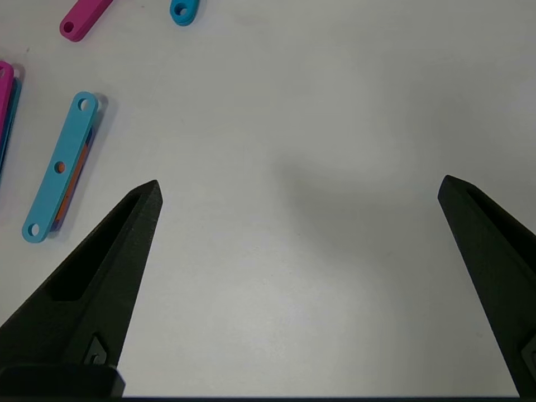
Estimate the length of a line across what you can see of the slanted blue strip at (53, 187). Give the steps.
Real size ≈ 11.7 cm
Edges: (32, 242), (90, 93)
Size in pixels = √((90 − 32)² + (242 − 93)²) = 160 px
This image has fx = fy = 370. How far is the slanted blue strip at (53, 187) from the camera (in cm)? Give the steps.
Distance from the camera = focal length × real size ÷ size in pixels = 370 × 11.7 ÷ 160 = 27.1 cm
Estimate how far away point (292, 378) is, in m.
0.235
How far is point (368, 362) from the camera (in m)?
0.227
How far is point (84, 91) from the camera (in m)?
0.267
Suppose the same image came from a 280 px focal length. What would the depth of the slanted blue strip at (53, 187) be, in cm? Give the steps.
Distance from the camera = focal length × real size ÷ size in pixels = 280 × 11.7 ÷ 160 = 20.5 cm
